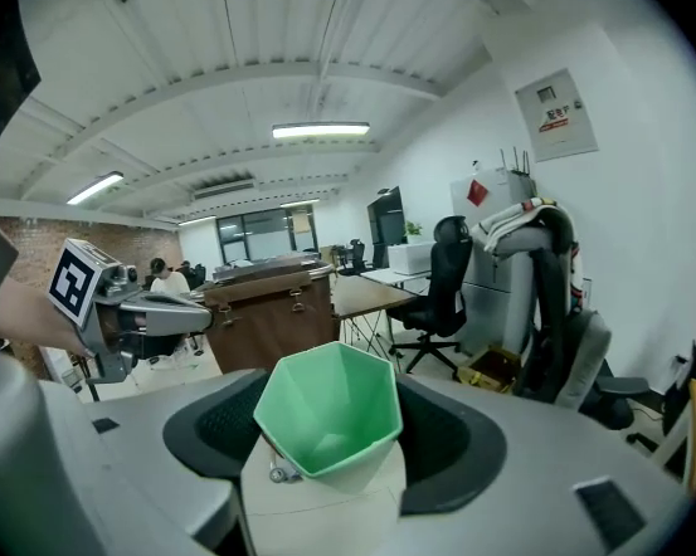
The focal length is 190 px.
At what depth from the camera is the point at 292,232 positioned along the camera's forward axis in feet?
17.187

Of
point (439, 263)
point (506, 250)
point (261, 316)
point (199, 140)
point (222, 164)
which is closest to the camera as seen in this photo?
point (261, 316)

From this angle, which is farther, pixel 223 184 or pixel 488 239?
pixel 223 184

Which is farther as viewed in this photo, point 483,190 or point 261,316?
point 483,190

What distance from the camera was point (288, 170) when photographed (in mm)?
3858

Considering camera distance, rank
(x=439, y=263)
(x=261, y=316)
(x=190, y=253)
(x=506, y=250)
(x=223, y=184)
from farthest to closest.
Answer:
(x=190, y=253) → (x=223, y=184) → (x=439, y=263) → (x=506, y=250) → (x=261, y=316)

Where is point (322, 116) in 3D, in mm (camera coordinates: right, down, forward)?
(-301, -2243, 2152)

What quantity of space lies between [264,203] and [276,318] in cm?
546.8

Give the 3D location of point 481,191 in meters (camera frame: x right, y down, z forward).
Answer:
(0.963, -0.614, 1.164)

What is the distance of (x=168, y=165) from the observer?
206.9cm

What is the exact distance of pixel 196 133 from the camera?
1709 millimetres

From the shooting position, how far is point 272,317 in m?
0.461

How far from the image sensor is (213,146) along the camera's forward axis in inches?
84.08

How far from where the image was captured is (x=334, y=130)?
6.422 ft

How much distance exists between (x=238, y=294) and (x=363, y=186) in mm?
4441

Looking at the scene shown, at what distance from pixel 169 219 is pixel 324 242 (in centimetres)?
478.8

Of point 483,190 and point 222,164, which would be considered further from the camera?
point 222,164

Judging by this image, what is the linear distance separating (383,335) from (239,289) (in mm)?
1942

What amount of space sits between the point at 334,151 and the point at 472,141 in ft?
7.459

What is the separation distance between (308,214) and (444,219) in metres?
4.710

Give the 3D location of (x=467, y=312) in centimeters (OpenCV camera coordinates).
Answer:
(104.1, 29.4, 150.9)

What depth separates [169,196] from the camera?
120.96 inches

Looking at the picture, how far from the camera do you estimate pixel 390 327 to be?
1868mm
